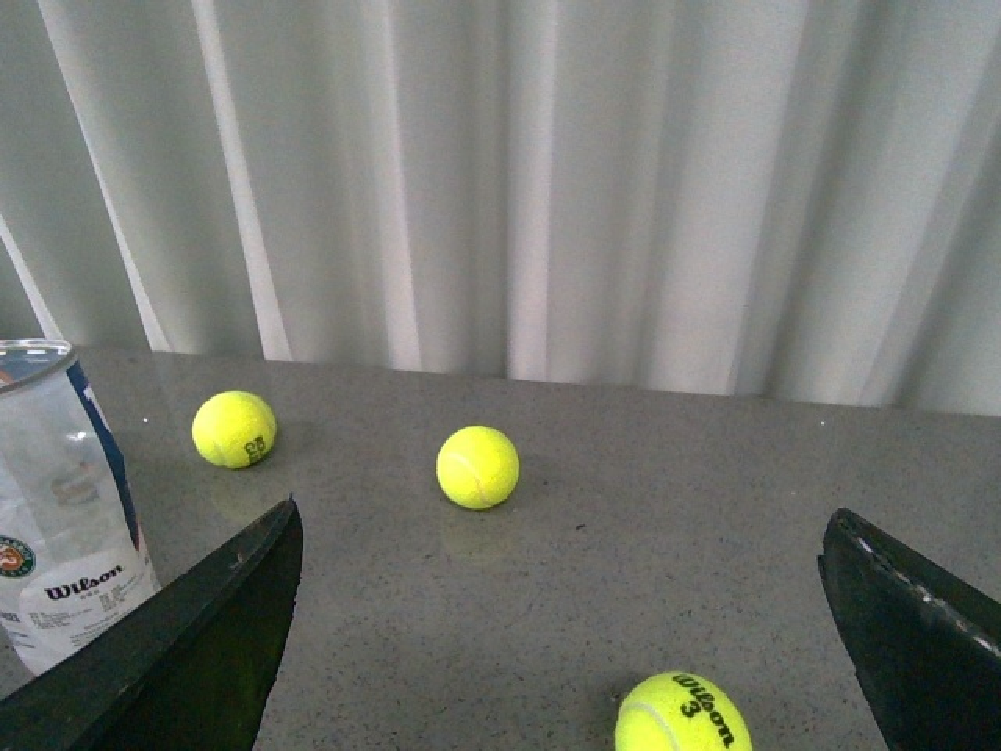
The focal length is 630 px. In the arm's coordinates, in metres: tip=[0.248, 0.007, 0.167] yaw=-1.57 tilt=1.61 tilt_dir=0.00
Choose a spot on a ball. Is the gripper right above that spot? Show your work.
Ball: pixel (685, 715)
Where the gripper would land: below the picture
Gap right in the picture ≈ 0.076 m
Gap up in the picture ≈ 0.113 m
Picture right, in the arm's axes = (cos(yaw), sin(yaw)) = (cos(-1.57), sin(-1.57)) = (0.001, -1.000)
Picture up, in the arm's axes = (-sin(yaw), cos(yaw)) = (1.000, 0.001)
Move = gap right × picture right + gap up × picture up = 0.076 × (0.001, -1.000) + 0.113 × (1.000, 0.001) = (0.113, -0.076) m
New position = tip + move = (0.248, 0.007) + (0.113, -0.076) = (0.361, -0.069) m
Distance to move = √(0.113² + (-0.076)²) = 0.136 m
Lined up (within 0.02 m)? 0.136 ≥ 0.02, so no
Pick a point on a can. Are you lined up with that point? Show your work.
Can: pixel (61, 503)
Where the gripper would land: below the picture
Gap right in the picture ≈ -0.217 m
Gap up in the picture ≈ 0.151 m
Picture right, in the arm's axes = (cos(yaw), sin(yaw)) = (cos(-1.57), sin(-1.57)) = (0.001, -1.000)
Picture up, in the arm's axes = (-sin(yaw), cos(yaw)) = (1.000, 0.001)
Move = gap right × picture right + gap up × picture up = -0.217 × (0.001, -1.000) + 0.151 × (1.000, 0.001) = (0.151, 0.217) m
New position = tip + move = (0.248, 0.007) + (0.151, 0.217) = (0.399, 0.224) m
Distance to move = √(0.151² + 0.217²) = 0.264 m
Lined up (within 0.02 m)? 0.264 ≥ 0.02, so no
